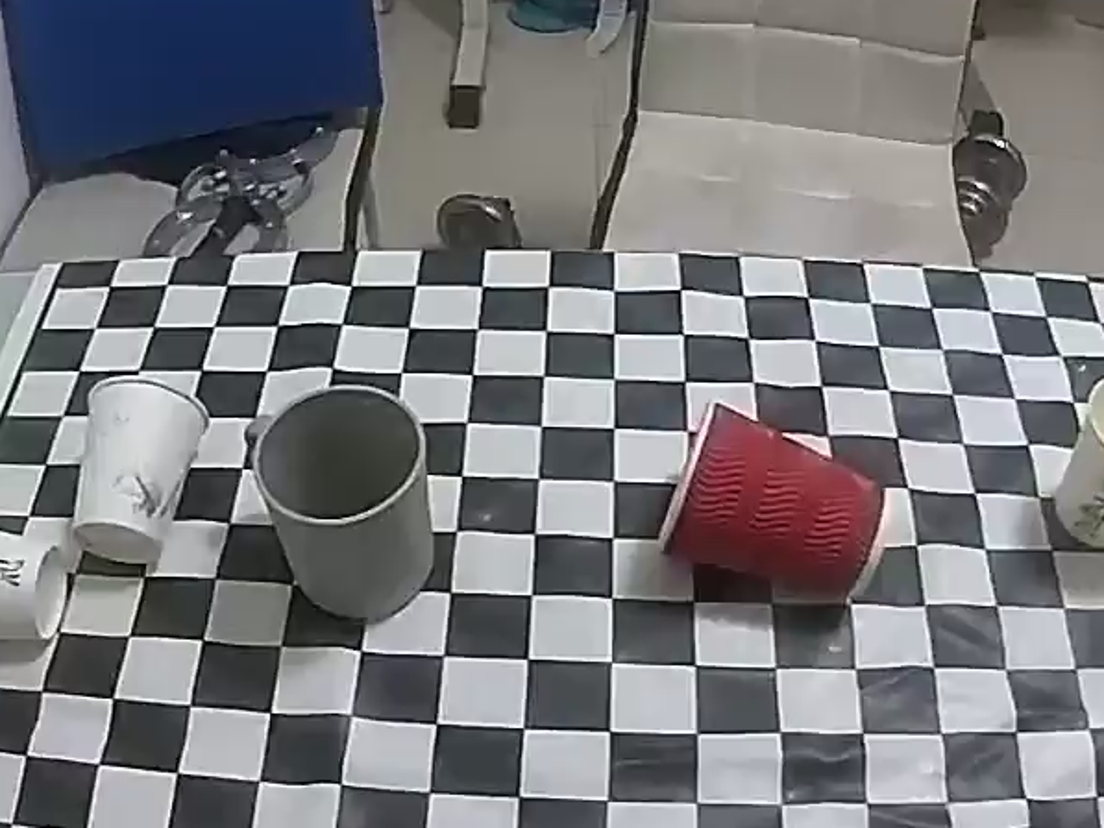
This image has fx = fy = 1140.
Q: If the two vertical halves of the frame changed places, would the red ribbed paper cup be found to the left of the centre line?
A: Yes.
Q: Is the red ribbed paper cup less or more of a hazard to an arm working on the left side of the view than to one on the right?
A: Less.
